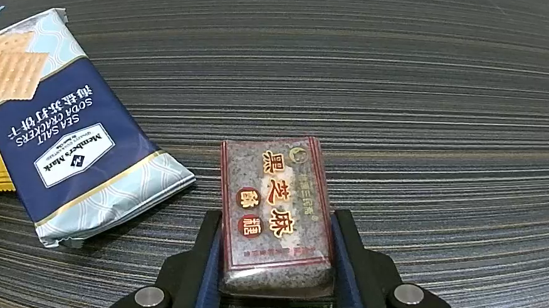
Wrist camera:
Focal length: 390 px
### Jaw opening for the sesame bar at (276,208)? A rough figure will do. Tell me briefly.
It's about 3 centimetres across.

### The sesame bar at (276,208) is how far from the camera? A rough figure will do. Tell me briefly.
Depth: 12 centimetres.

